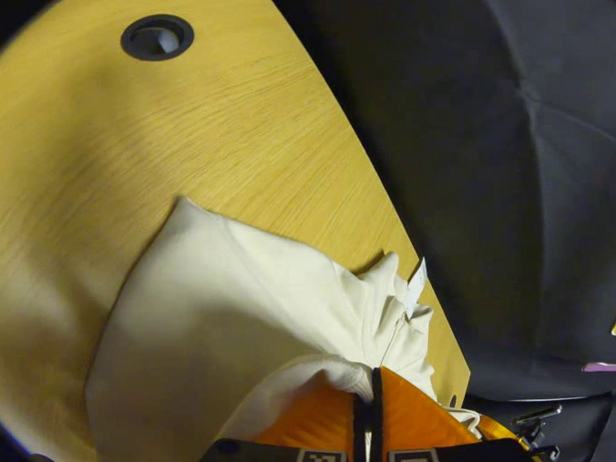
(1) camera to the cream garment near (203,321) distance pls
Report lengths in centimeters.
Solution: 14.4 centimeters
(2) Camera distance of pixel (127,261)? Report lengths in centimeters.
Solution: 13.1 centimeters
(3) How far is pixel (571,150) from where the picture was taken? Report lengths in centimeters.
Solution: 17.9 centimeters
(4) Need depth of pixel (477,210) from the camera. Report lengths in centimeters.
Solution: 29.0 centimeters
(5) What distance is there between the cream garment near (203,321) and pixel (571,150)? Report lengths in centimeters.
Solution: 33.2 centimeters
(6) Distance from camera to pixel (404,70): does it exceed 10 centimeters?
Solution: yes
